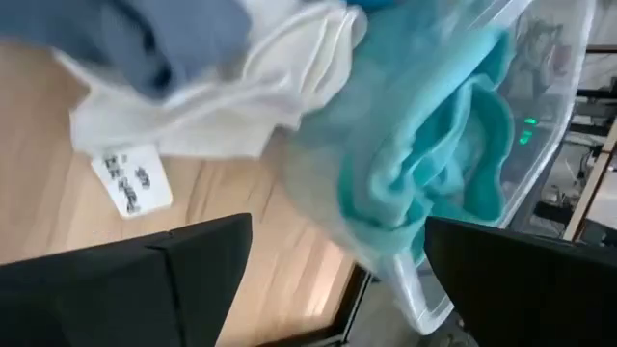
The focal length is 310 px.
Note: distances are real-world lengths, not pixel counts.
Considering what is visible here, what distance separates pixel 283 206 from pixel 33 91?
0.635 feet

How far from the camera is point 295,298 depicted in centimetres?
34.9

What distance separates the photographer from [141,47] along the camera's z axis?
0.115 m

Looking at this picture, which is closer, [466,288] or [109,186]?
[466,288]

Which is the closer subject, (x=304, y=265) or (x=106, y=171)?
(x=106, y=171)

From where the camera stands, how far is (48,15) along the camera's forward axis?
12.4 centimetres

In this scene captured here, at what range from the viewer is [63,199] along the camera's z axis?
179 mm

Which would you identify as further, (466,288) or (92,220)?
(92,220)

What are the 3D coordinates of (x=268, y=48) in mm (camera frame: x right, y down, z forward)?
(-24, -73, 179)

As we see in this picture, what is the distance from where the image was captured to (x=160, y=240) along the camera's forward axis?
0.069 meters

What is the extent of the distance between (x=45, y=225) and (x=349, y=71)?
20.1cm

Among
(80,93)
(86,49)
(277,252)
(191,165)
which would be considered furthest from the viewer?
(277,252)

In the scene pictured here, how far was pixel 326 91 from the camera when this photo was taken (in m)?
0.197

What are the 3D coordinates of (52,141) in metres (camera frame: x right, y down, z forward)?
(-0.140, -0.019, 0.168)

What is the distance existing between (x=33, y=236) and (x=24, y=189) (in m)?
0.028

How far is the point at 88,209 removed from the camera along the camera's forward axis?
0.188 m

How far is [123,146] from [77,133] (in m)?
0.022

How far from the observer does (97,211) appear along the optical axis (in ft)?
0.631

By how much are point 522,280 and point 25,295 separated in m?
0.089

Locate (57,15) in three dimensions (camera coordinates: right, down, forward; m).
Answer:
(-0.100, -0.063, 0.124)

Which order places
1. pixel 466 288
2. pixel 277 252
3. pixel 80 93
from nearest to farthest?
pixel 466 288 < pixel 80 93 < pixel 277 252

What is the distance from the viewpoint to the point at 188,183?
22.6 cm

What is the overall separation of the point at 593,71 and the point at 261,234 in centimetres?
383.8
